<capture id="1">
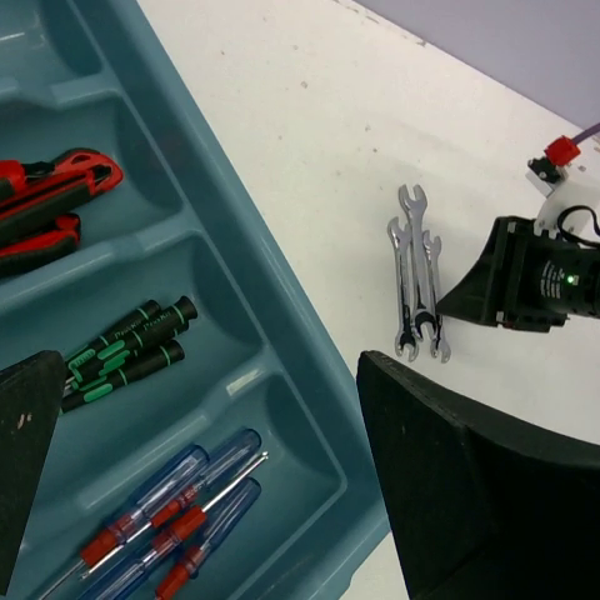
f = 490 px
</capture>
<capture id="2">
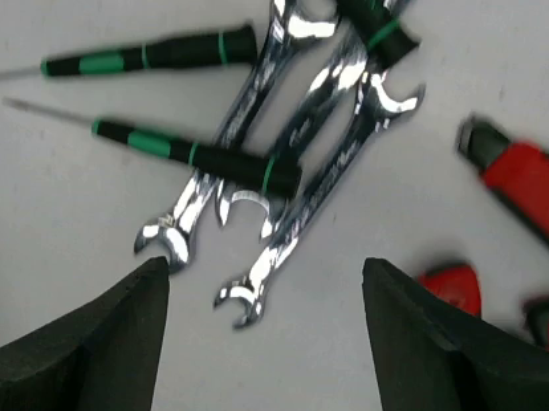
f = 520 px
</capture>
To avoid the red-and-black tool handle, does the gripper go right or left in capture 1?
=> right
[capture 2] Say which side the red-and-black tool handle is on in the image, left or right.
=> right
